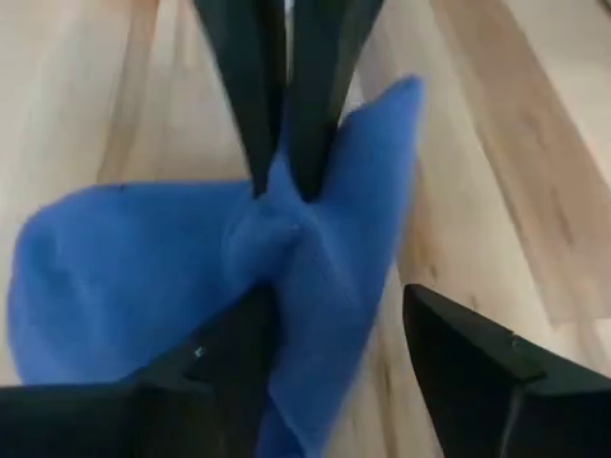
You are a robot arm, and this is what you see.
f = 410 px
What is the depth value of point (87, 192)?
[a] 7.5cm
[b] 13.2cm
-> [b]
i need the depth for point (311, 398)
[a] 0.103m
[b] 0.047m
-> [a]
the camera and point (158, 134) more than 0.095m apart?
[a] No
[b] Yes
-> [b]
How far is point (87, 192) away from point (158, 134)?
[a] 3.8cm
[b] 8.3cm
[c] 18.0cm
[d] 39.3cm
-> [a]
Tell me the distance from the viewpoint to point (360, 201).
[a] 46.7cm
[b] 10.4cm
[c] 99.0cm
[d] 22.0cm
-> [b]
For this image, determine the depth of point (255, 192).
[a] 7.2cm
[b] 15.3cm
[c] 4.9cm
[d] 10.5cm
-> [d]
